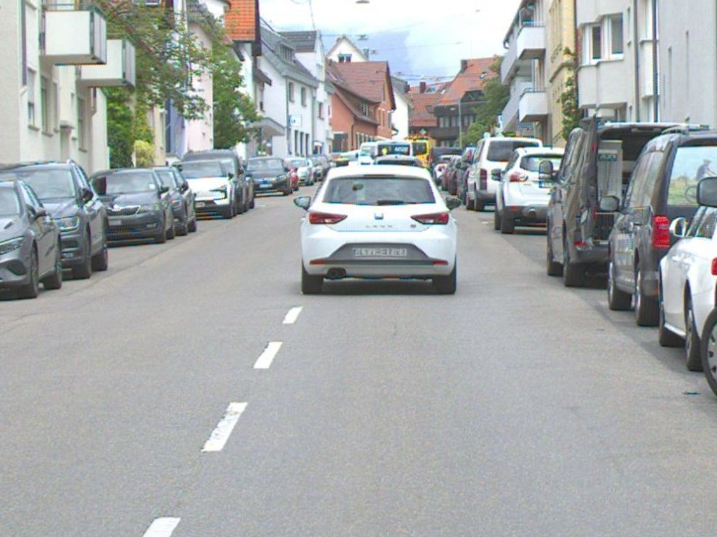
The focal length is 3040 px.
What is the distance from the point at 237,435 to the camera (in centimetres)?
1743

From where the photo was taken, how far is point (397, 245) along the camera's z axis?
32917mm

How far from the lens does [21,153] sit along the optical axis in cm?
6500

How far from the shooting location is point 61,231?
120 ft

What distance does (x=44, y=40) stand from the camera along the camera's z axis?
70320 millimetres

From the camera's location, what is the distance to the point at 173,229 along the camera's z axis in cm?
5704
